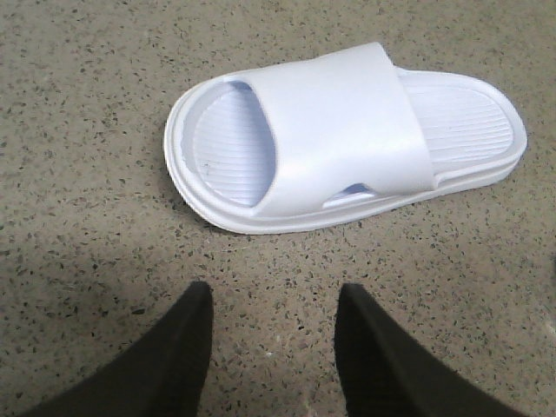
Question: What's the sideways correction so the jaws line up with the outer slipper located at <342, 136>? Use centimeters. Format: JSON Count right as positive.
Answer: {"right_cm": 3.3}

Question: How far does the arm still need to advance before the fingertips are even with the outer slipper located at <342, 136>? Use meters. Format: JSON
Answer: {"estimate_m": 0.107}

